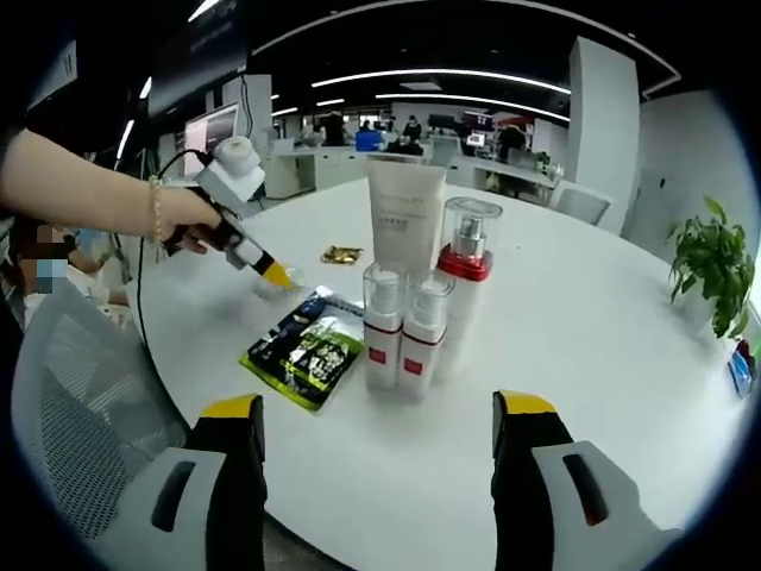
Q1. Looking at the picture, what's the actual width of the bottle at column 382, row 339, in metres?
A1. The bottle at column 382, row 339: about 0.028 m.

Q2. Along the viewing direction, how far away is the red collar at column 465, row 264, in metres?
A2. 0.165 m or so.

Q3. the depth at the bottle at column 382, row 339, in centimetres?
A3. About 18.3 cm.

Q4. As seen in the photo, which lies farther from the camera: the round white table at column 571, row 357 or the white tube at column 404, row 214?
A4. The round white table is deeper.

